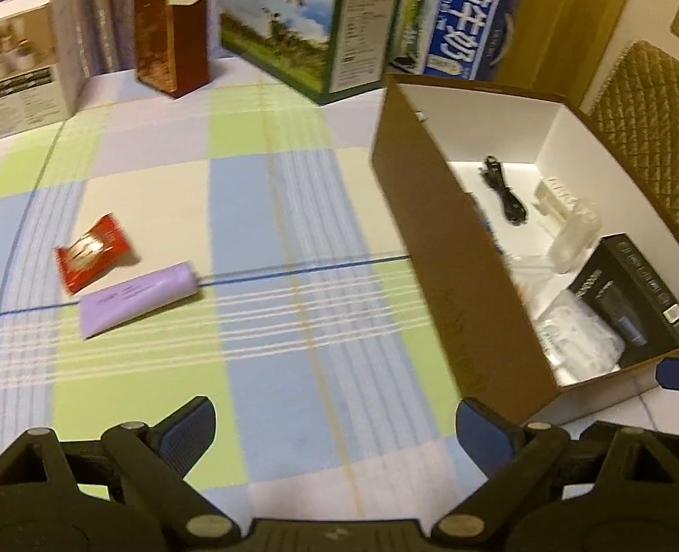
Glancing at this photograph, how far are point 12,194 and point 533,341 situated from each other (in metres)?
0.529

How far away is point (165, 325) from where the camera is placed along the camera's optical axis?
1.063 ft

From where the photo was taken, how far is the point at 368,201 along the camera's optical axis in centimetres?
43.9

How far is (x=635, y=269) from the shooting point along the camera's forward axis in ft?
1.050

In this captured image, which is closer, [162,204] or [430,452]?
[430,452]

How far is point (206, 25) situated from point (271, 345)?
43.3 cm

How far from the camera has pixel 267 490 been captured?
25.6 centimetres

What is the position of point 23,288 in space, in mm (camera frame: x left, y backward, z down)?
(292, -320, 8)

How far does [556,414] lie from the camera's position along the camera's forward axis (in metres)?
0.243

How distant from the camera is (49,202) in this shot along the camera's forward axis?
1.266 ft

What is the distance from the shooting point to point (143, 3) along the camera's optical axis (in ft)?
1.417

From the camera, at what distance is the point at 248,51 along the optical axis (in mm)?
589

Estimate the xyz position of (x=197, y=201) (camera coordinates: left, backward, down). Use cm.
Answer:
(14.1, -41.0, -7.5)

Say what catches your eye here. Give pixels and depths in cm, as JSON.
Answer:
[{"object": "red packet", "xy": [92, 253], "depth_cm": 32.5}]

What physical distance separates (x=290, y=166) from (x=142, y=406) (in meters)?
0.293

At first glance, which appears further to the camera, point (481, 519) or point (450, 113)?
point (450, 113)

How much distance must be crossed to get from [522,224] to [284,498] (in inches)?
14.65

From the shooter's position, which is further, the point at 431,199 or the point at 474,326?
the point at 431,199
